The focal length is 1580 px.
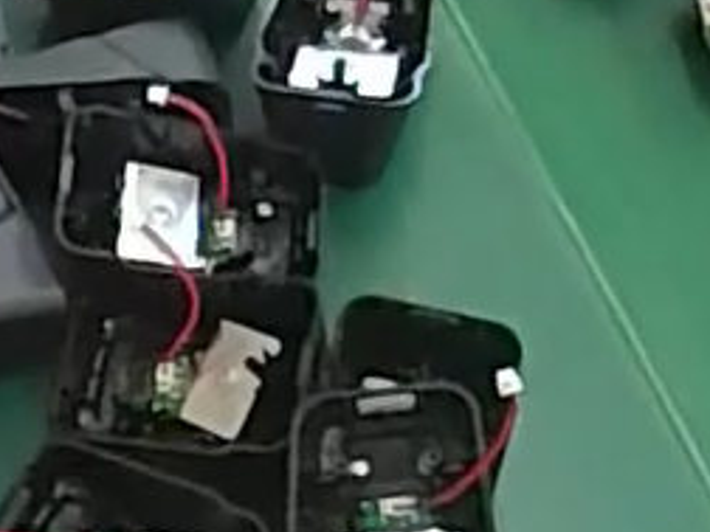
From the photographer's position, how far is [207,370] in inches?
15.70

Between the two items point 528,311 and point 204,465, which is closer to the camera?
point 204,465

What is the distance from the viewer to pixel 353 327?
0.376 metres

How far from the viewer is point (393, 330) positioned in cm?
37.6

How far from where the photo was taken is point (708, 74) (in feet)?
1.574

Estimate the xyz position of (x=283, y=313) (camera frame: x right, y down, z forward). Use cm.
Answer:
(-1.8, 1.2, 39.3)

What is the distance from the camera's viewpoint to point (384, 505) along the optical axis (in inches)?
14.22

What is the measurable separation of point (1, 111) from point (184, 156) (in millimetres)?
50

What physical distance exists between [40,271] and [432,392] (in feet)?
0.345

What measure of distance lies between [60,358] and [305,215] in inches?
2.97

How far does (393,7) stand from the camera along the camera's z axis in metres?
0.449

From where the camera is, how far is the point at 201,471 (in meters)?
0.364

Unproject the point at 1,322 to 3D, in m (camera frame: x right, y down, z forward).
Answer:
(-0.088, 0.014, 0.390)

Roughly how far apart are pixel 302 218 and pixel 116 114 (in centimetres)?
5.7

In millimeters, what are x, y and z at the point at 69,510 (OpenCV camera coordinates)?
(-71, 61, 389)

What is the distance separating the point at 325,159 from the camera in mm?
420

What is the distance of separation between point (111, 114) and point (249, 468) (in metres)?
0.108

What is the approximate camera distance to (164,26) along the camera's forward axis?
1.402ft

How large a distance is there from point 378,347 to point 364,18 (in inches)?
4.62

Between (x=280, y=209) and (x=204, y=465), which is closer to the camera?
(x=204, y=465)
